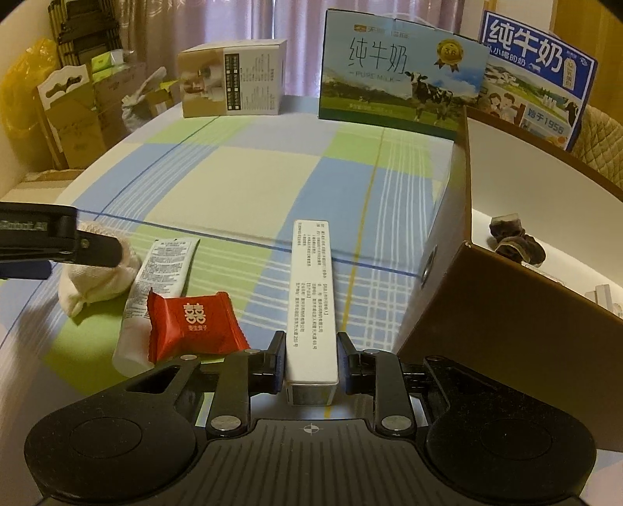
[request] the depth at the long white box at pixel (310, 341)? Report lengths in cm.
[reply] 12.3 centimeters
[request] Could you tell me whether the long white box at pixel (310, 341) would fit into a gap 1 centimeter wide?
[reply] no
[request] Could you figure out which of the red packet and the brown box at pixel (479, 310) is farther away?
[reply] the red packet
[request] How far away does the white knitted cloth at pixel (83, 285) sit from the point where this was shot? Report lengths in cm.
[reply] 15.9 centimeters
